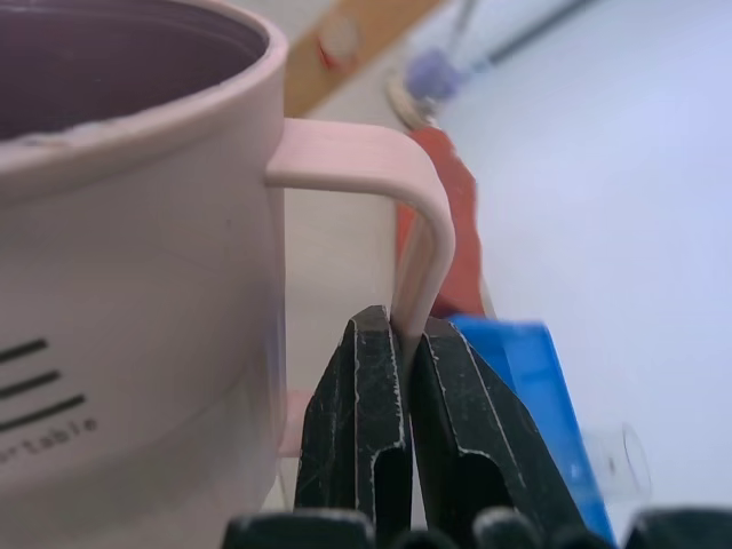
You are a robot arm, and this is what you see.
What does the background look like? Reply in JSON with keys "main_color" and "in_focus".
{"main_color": "white", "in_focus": false}
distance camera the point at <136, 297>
6.6 centimetres
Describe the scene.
A dark two-fingered gripper is closed around the handle of a pale pink mug, which has dark stripes and some lettering on its side. Behind it, out of focus, are a reddish object, a blue plastic container, a clear object and a few other items. The background is mostly pale, with a brown wood-like strip near the top.
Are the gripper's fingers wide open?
No, they are closed on a handle.
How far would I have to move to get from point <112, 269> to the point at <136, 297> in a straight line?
0.5 centimetres
